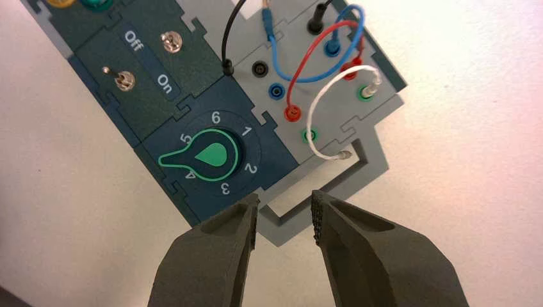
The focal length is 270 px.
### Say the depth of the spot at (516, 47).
0.287 metres

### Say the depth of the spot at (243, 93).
0.229 metres

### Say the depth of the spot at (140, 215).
0.336 metres

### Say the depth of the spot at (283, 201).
0.314 metres

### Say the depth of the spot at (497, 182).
0.298 metres

